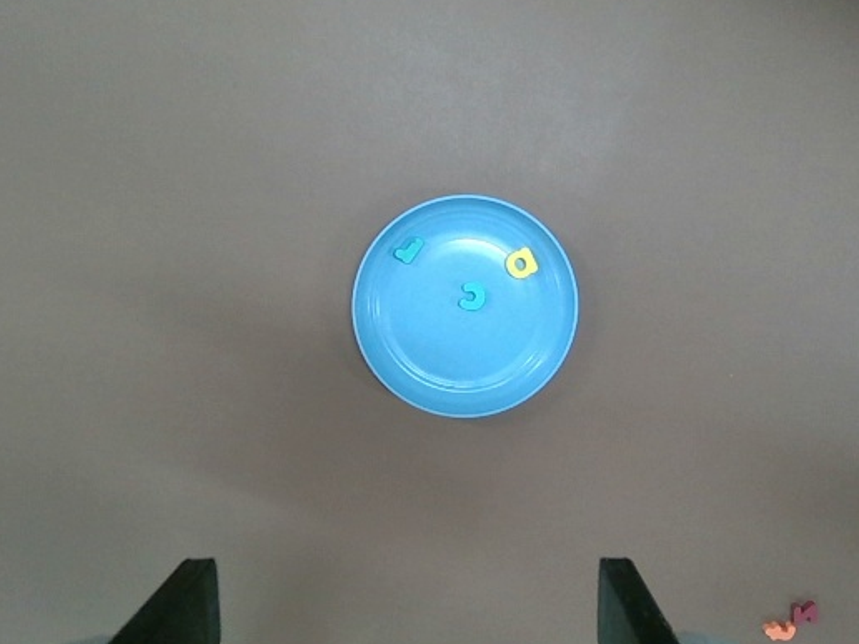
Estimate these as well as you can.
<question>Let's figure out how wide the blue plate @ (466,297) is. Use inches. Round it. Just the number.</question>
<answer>8</answer>
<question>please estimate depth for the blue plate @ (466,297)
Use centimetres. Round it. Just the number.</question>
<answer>58</answer>
